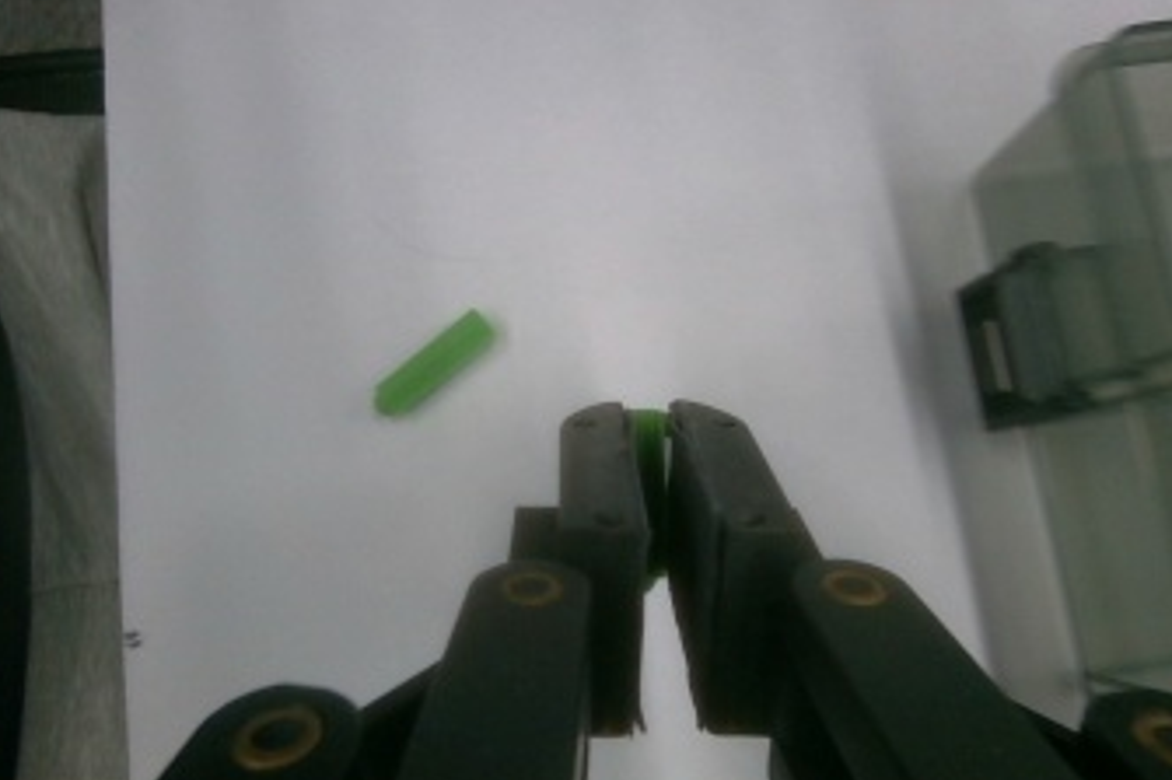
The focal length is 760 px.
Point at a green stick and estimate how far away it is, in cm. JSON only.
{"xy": [432, 362], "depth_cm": 13.8}
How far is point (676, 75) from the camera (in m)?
0.150
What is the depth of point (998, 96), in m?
0.149
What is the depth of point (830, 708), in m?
0.058
